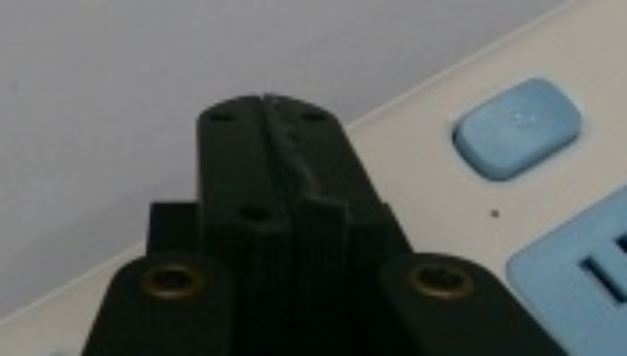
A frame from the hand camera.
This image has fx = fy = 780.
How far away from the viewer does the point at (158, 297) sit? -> Close to 2.8 in.
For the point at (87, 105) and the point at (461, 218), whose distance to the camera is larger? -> The point at (87, 105) is further away.
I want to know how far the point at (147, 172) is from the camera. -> The point at (147, 172) sits about 6.2 in away.
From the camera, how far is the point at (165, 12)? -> 7.0 in from the camera.
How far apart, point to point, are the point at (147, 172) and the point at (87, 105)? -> It comes to 0.9 in.
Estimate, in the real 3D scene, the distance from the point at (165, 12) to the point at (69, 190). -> Close to 2.0 in.
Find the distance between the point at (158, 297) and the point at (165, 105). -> About 3.9 in apart.
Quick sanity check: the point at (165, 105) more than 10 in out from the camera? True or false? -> False.
